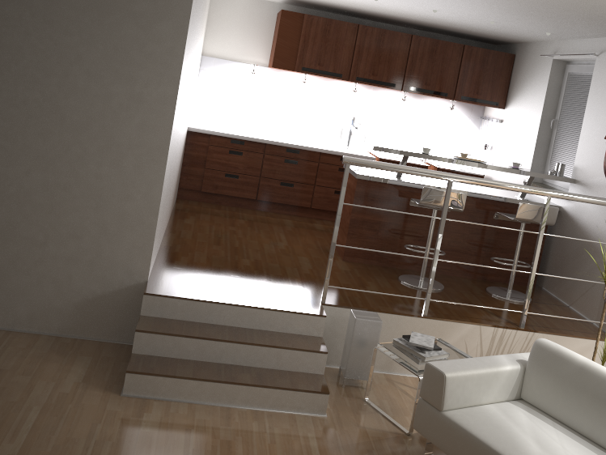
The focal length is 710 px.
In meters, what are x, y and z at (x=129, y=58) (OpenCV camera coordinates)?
(-1.13, -1.10, 4.56)

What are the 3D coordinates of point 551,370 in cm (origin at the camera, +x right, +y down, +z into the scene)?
(139, 79, 404)

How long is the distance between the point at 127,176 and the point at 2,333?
130cm

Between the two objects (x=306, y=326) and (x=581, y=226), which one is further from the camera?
(x=581, y=226)

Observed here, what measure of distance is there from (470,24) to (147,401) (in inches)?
186

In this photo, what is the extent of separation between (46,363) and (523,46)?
5.85m

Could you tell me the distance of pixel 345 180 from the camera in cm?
492

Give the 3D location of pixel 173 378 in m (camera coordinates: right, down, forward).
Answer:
(-0.75, 0.87, 4.28)

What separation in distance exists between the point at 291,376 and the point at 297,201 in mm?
3598

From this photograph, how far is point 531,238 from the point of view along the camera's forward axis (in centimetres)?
653

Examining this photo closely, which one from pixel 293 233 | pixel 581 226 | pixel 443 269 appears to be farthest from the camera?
pixel 293 233

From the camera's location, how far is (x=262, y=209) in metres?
7.94

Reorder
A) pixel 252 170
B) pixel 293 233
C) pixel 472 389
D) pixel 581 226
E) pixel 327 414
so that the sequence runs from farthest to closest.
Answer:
pixel 252 170, pixel 293 233, pixel 581 226, pixel 327 414, pixel 472 389

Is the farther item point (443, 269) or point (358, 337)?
point (443, 269)

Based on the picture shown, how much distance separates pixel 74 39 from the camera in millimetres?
4493

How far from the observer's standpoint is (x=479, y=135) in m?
8.52

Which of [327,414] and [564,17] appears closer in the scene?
[327,414]

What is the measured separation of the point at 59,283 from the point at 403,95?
196 inches

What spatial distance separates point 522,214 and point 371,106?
3088 mm

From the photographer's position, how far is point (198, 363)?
14.7 feet

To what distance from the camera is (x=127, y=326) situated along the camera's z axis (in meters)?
4.96

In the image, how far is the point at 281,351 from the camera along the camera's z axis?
4.59 metres

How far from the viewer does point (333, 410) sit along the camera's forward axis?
179 inches
